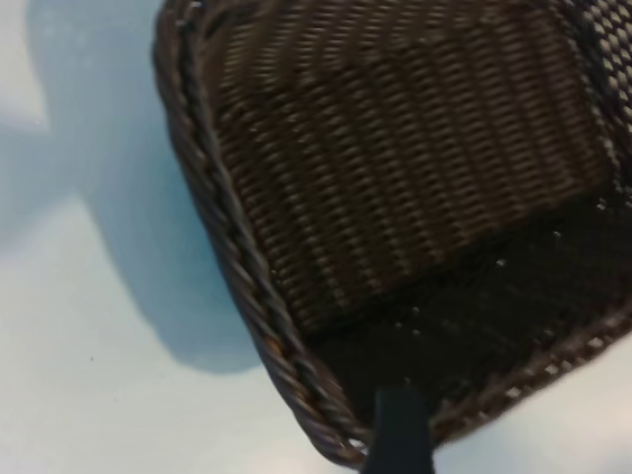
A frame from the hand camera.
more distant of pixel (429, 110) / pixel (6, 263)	Pixel (429, 110)
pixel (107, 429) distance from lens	0.277 m
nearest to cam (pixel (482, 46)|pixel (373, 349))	Pixel (373, 349)
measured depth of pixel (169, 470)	0.286 m
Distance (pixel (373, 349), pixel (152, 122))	0.160 m
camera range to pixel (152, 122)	0.298 m
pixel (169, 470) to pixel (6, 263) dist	0.124 m
